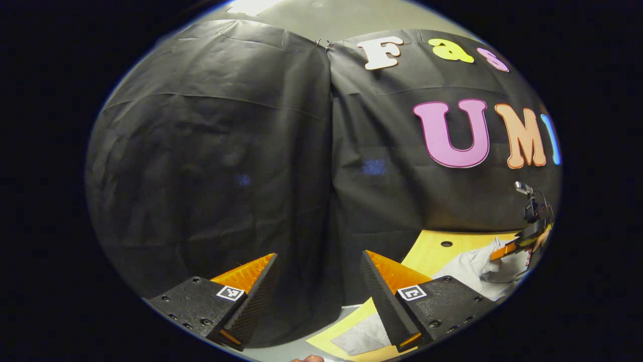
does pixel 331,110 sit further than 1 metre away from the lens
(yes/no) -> No
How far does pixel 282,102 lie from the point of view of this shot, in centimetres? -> 44.7 centimetres
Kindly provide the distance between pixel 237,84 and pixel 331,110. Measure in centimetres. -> 49.4 centimetres
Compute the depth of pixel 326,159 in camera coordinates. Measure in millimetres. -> 669 millimetres
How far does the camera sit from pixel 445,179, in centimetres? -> 51.3 centimetres
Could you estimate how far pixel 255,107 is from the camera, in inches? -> 14.8 inches
